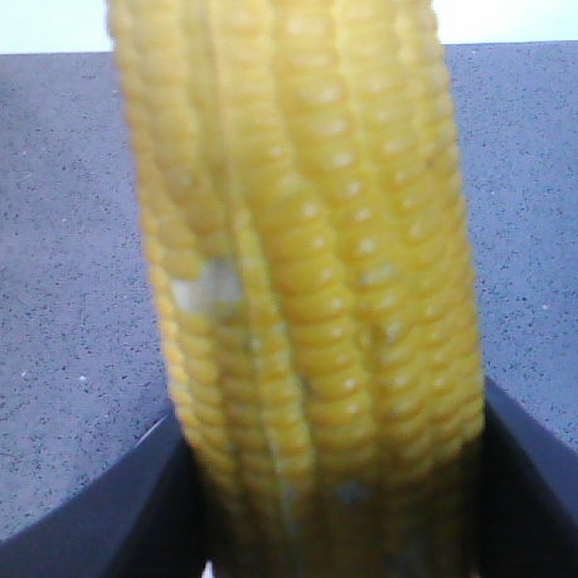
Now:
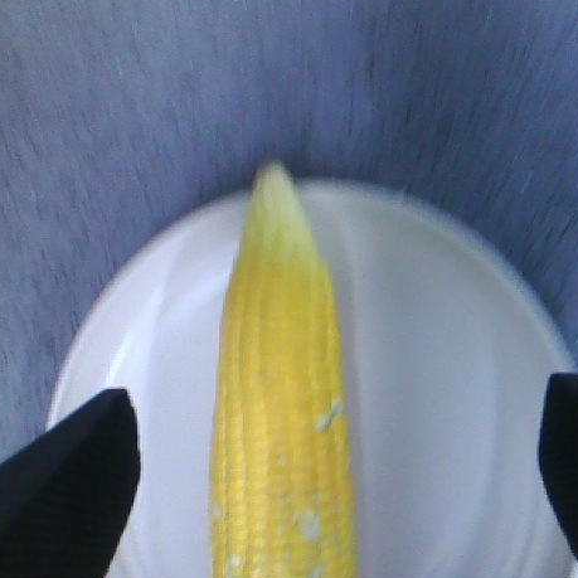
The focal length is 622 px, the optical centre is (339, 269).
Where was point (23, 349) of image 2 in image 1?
[65, 486]
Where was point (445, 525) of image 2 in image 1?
out of view
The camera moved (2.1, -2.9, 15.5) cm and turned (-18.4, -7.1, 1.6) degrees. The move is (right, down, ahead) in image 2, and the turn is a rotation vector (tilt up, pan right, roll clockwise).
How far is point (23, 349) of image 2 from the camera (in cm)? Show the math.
In image 1: (65, 486)
Lens distortion: small
Without the rotation = (65, 486) rotated by (18.4, 7.1, -1.6) degrees = (168, 279)
Parallax in x = 168 - 23 = 145 px
Pixels from centre = 168 - 339 = -171 px
Depth = (focal length * move right - pixels from centre * move ahead) / parallax = (622 * 2.1 - (-171) * 15.5) / 145 = (1306.2 - (-2650.5)) / 145 = 3956.7 / 145 = 27.3 cm
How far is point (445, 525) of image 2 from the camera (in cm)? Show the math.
In image 1: out of view, so can't triangulate
Depth ≈ 22.8 cm
